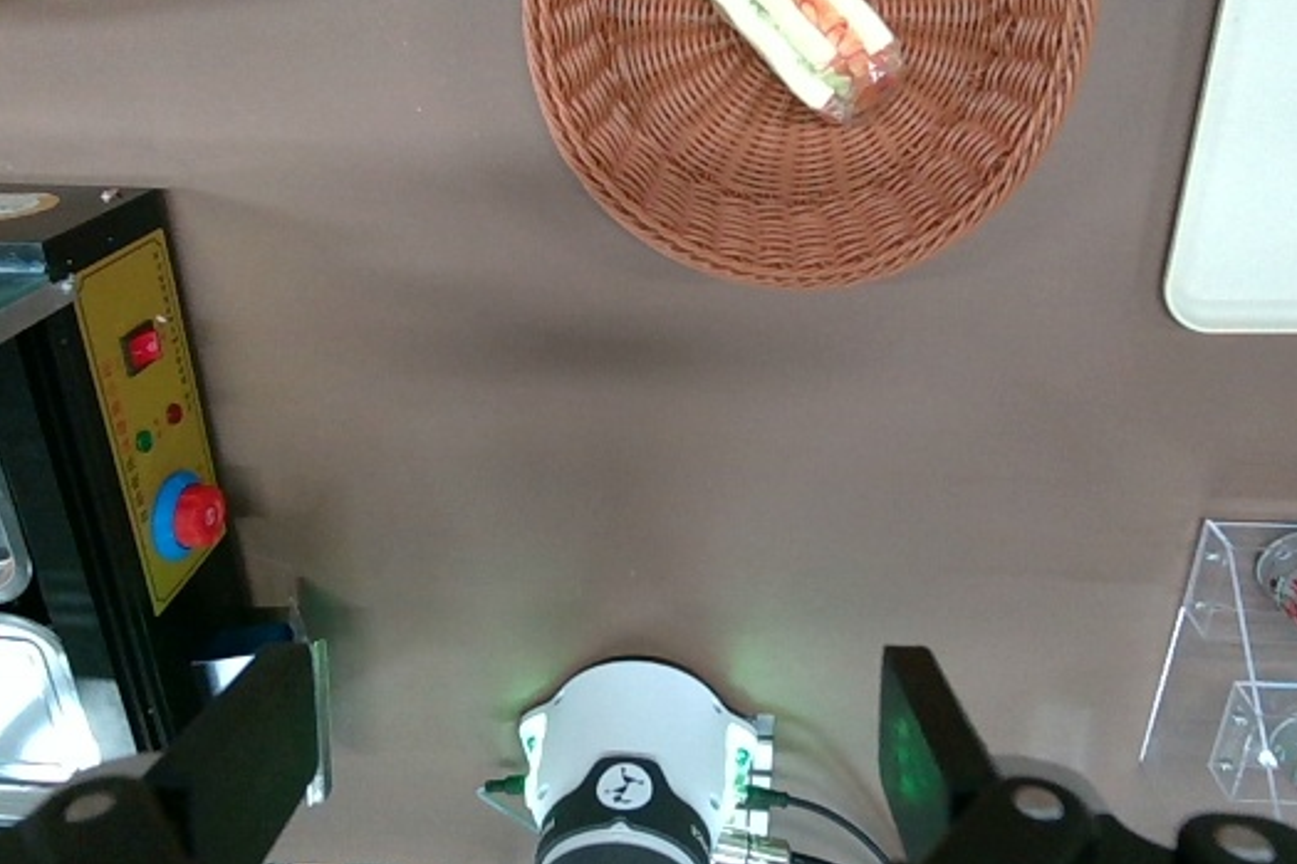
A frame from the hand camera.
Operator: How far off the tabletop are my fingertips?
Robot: approximately 17.8 inches
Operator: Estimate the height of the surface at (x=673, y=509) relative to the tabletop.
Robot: approximately 0.0 inches
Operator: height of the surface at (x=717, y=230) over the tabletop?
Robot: approximately 1.4 inches
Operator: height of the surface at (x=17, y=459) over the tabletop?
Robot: approximately 5.5 inches
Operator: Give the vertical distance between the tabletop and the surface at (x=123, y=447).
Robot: approximately 4.1 inches
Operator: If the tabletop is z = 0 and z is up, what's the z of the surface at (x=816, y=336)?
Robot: approximately 0.0 inches
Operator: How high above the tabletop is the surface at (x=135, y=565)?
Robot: approximately 4.6 inches
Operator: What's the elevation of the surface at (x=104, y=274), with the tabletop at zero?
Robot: approximately 3.3 inches
